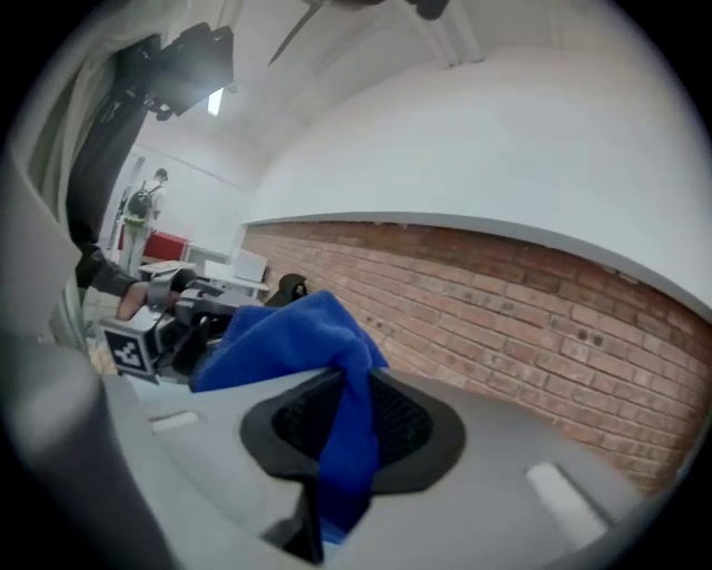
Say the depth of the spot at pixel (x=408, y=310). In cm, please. 66.7 centimetres
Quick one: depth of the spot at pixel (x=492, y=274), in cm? 49.2 centimetres
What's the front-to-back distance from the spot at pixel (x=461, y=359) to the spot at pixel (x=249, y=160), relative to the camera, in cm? 224.2 centimetres
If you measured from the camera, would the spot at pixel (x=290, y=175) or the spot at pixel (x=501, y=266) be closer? the spot at pixel (x=501, y=266)
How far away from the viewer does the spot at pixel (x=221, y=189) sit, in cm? 259.8 centimetres
